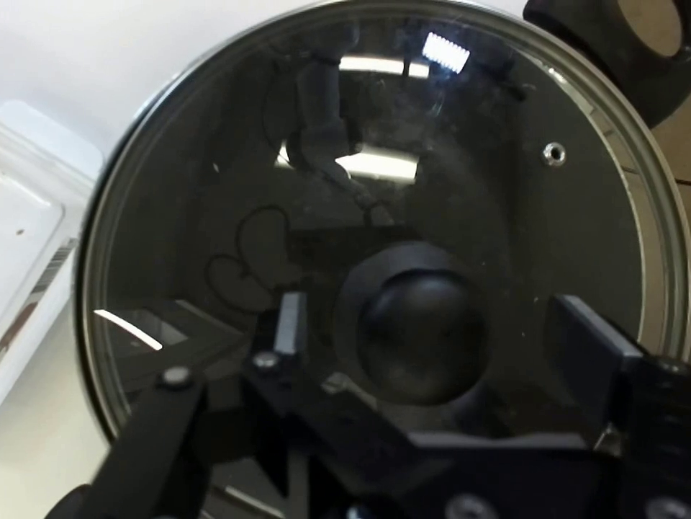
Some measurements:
Seen from the camera, pixel [415, 102] lies at a depth of 0.204 m.
Of pixel [191, 138] and pixel [51, 387], nearest the camera position is pixel [191, 138].
Measured in 3D, the distance from pixel [254, 396] to pixel [364, 305] is 0.073 m.
Seen from the camera, pixel [651, 274] lies at a depth of 0.215 m.
Seen from the camera, pixel [364, 305] lies at a depth of 0.177 m.
